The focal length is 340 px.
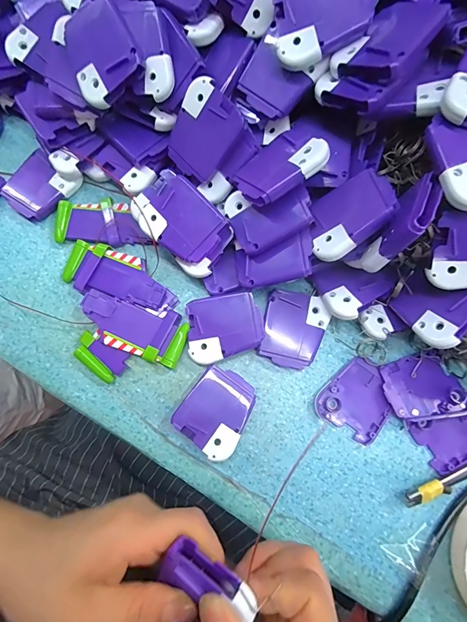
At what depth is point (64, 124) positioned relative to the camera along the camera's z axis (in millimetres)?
283

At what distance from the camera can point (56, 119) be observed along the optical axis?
0.280 meters

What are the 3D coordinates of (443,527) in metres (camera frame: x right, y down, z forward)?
(0.153, 0.159, 0.251)

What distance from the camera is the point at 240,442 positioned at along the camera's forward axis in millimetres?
273

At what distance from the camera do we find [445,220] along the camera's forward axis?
217mm

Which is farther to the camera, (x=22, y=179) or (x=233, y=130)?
(x=22, y=179)

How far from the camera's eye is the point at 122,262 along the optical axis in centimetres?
29.1

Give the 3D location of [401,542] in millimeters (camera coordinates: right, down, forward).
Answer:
(124, 171, 253)

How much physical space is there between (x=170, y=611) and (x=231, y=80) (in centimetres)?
34.7

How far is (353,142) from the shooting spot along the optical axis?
26.4cm

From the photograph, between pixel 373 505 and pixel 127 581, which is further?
pixel 373 505

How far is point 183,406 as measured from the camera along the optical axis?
10.48 inches

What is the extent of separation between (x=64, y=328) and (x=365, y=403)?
25.7 cm

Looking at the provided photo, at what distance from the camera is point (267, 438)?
0.273m

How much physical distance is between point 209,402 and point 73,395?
112 millimetres

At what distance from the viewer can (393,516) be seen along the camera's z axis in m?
0.259

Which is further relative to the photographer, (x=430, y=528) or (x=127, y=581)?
(x=430, y=528)

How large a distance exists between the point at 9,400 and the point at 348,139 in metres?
0.725

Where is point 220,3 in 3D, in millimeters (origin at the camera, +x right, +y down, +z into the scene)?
(-9, -218, 243)

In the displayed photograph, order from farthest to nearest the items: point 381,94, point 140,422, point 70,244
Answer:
1. point 70,244
2. point 140,422
3. point 381,94

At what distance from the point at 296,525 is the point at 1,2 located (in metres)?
0.516

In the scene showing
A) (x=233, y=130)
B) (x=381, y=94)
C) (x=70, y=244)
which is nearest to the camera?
(x=381, y=94)

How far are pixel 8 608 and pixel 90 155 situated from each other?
0.314m
